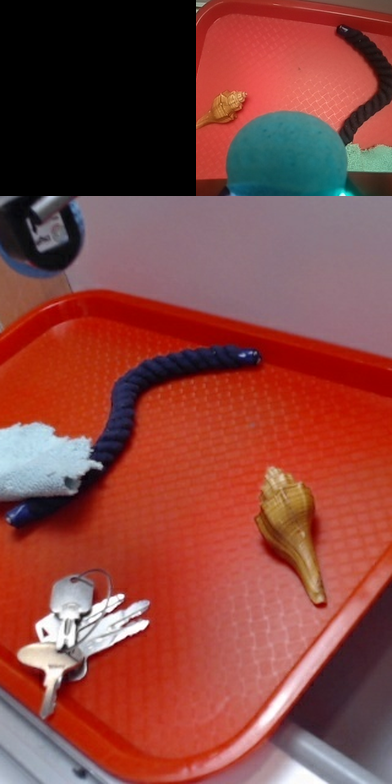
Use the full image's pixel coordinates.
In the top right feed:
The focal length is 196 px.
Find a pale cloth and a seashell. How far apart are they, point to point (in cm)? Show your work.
Pale cloth: pixel (384, 157), depth ≈ 22.4 cm
Seashell: pixel (221, 109), depth ≈ 22.0 cm
Offset across the image ≈ 19.7 cm
Depth offset = 22.4 - 22.0 = 0.4 cm
Distance = √(offset across the image² + depth offset²) = √(19.7² + 0.4²) = 19.7 cm
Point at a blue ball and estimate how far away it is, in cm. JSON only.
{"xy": [286, 177], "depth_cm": 6.3}
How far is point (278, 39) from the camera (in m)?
0.244
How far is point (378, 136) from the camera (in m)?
0.230
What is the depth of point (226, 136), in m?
0.246
